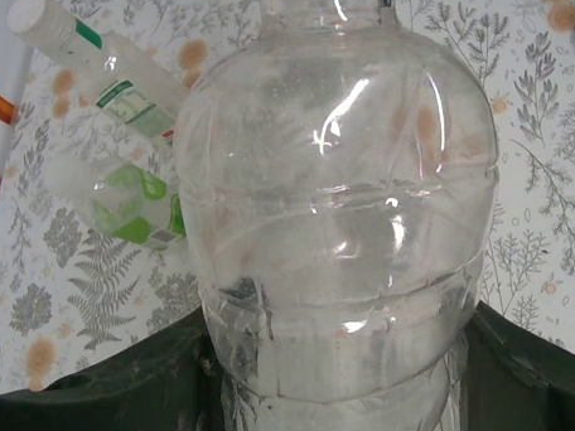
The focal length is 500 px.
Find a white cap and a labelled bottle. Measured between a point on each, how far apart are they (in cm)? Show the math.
White cap: at (67, 174), depth ~ 38.4 cm
Labelled bottle: at (117, 197), depth ~ 41.5 cm
Offset in the image plane ~ 3.0 cm
Depth offset = 41.5 - 38.4 = 3.1 cm
Straight-line distance = sqrt(offset in the image plane**2 + depth offset**2) = sqrt(3.0**2 + 3.1**2) = 4.3 cm
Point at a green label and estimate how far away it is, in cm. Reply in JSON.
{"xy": [81, 27], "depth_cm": 40.6}
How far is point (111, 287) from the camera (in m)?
0.538
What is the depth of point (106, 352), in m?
0.518
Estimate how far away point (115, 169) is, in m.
0.415
